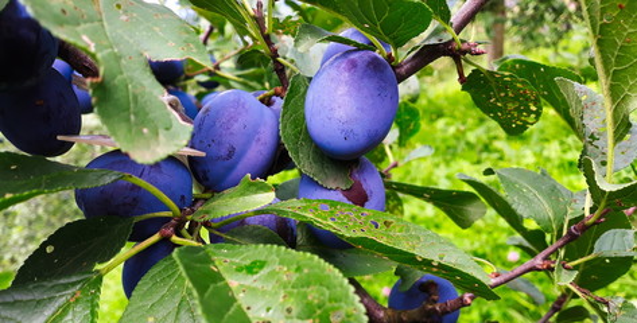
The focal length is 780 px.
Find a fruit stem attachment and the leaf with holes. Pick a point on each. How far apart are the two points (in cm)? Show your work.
Fruit stem attachment: pixel (129, 253), depth: about 25.9 cm
Leaf with holes: pixel (388, 240), depth: about 25.5 cm
Offset in the image plane: about 8.5 cm
Depth offset = 25.9 - 25.5 = 0.4 cm
Straight-line distance = sqrt(offset in the image plane^2 + depth offset^2) = sqrt(8.5^2 + 0.4^2) = 8.5 cm
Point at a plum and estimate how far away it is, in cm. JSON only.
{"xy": [135, 194], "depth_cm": 27.7}
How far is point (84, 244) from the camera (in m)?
0.270
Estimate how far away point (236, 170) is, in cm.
30.6
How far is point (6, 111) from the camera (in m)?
0.266
